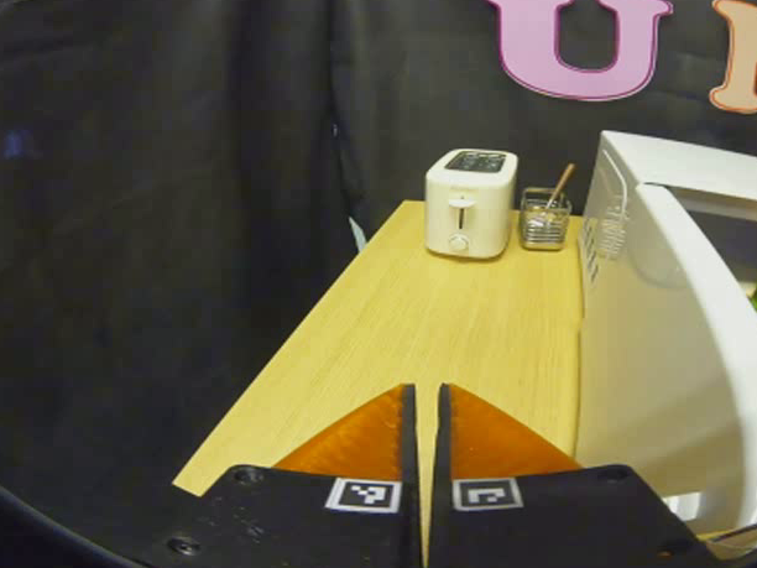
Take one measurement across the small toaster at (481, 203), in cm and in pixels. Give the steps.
Real size ≈ 12.8 cm
Edges: (426, 199), (512, 206)
Size in pixels = √((512 − 426)² + (206 − 199)²) = 86 px
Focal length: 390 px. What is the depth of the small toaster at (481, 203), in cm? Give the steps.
Depth = focal length × real size / size in pixels = 390 × 12.8 / 86 = 58.0 cm
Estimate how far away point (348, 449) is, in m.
0.094
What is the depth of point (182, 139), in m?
0.470
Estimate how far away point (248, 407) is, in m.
0.356
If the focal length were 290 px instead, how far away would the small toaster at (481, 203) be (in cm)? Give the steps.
Depth = focal length × real size / size in pixels = 290 × 12.8 / 86 = 43.2 cm
